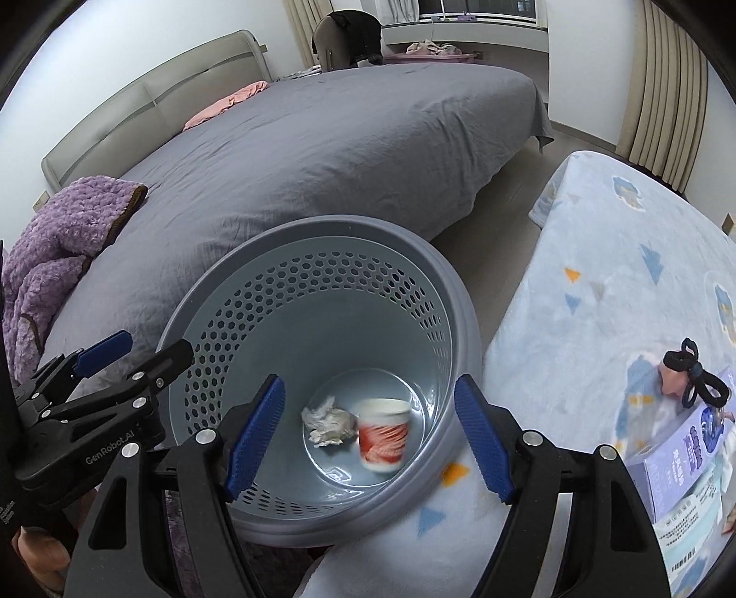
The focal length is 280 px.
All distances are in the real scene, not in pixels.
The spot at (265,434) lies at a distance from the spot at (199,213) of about 0.35 m.
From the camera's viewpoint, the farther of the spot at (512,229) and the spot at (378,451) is the spot at (512,229).
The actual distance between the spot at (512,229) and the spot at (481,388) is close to 0.89 m.
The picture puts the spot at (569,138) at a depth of 1.22 m.
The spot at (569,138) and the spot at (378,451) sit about 2.03 m from each other.
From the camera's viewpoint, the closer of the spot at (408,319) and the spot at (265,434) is the spot at (265,434).
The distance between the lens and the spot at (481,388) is 0.15 m.
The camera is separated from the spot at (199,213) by 0.31 m.
